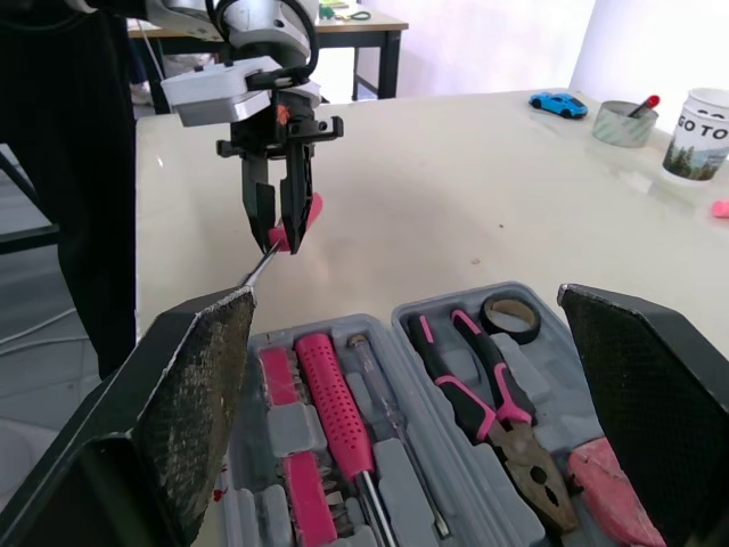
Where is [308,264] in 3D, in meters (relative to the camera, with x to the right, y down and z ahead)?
(-0.049, -0.008, 0.389)

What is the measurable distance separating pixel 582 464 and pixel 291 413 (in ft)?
0.548

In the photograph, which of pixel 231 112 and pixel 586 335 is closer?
pixel 586 335

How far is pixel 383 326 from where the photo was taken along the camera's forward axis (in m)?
0.309

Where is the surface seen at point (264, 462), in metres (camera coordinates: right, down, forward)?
(-0.054, 0.103, 0.239)

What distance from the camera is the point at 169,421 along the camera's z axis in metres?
0.061

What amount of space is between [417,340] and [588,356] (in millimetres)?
218

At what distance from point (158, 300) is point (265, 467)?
0.180 m

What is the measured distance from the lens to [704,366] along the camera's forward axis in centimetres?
6.2

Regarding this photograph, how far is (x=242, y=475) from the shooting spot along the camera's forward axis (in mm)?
234

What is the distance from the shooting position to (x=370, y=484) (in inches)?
8.97

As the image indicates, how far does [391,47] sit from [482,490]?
139.2 cm

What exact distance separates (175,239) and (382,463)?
29.1 centimetres

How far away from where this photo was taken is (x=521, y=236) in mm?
446

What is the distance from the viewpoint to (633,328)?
74 mm

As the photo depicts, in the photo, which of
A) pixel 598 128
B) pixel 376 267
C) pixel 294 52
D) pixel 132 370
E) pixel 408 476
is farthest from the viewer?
pixel 598 128

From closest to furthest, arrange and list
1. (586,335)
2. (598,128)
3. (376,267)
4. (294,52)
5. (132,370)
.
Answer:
(132,370), (586,335), (294,52), (376,267), (598,128)

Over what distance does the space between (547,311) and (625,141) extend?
0.462 m

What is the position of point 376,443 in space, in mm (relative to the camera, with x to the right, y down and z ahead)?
(7, 96, 247)

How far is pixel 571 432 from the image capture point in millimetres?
259

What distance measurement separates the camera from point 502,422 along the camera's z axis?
0.859 feet
